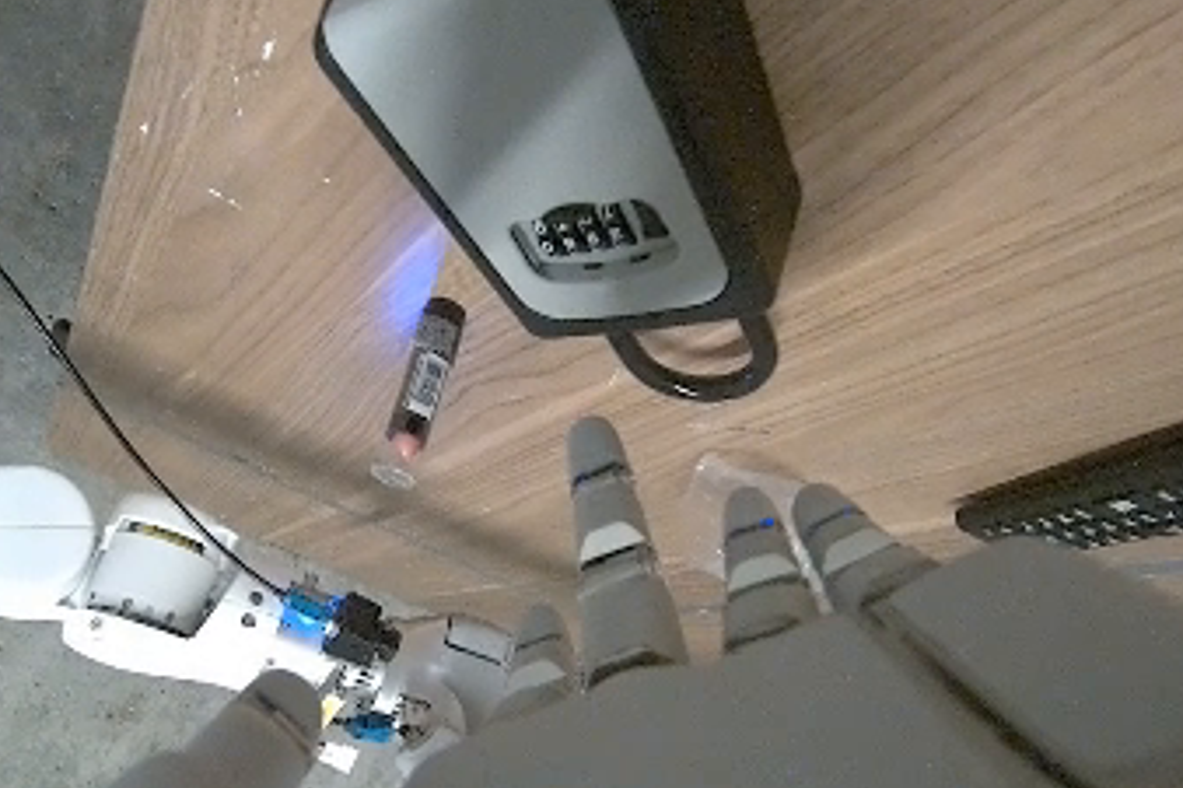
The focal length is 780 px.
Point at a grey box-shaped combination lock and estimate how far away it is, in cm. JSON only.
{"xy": [540, 57], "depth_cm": 17.2}
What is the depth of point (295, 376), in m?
0.444
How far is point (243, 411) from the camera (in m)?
0.509
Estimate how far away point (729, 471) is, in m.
0.389
